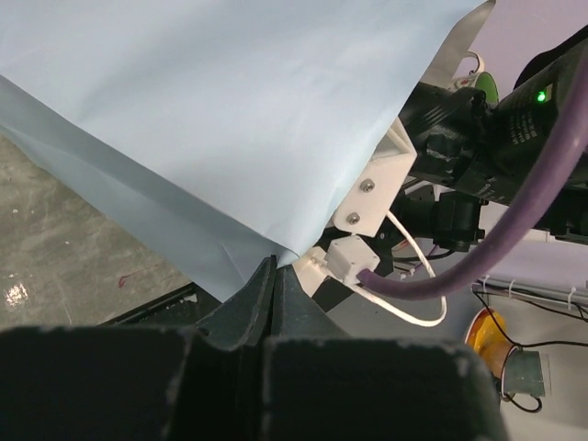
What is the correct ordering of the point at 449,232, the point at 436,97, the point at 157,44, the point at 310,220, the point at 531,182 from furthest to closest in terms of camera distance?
the point at 449,232, the point at 436,97, the point at 157,44, the point at 310,220, the point at 531,182

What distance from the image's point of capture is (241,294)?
3.96 inches

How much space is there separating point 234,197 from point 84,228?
23.7 cm

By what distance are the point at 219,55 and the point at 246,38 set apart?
0.051 ft

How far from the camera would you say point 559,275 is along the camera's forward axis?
739 millimetres

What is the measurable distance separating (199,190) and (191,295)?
264 millimetres

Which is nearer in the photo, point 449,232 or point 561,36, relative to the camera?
point 449,232

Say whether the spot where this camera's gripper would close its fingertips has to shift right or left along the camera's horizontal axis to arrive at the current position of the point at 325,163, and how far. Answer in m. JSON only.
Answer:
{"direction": "right", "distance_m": 0.019}

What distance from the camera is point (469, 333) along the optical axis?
78.5 centimetres

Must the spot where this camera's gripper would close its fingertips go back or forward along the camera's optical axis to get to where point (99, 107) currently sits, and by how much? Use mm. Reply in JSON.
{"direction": "forward", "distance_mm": 21}

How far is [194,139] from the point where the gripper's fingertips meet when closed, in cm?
6.4

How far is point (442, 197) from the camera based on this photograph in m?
0.55

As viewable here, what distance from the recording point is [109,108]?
16.9 centimetres

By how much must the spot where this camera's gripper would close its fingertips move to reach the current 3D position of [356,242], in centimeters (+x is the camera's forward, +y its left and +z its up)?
(2.3, -3.6, 0.8)

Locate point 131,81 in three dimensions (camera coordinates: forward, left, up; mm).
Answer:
(171, 77, 68)

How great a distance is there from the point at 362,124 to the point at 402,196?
19.27 inches

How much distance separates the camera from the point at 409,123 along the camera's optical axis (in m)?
0.20

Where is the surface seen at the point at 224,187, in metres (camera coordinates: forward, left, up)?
(0.145, 0.027, 0.014)

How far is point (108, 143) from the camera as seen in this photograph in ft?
0.54

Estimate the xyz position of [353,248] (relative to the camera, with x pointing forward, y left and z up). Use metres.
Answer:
(0.170, -0.028, -0.012)

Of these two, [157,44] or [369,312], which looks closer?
[157,44]

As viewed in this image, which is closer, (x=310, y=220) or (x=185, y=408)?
(x=185, y=408)

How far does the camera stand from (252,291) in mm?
103

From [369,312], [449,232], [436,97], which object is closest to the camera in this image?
[436,97]

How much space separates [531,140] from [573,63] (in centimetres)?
3.3

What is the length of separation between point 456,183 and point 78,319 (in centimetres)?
32.6

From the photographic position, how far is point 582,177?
15.3 centimetres
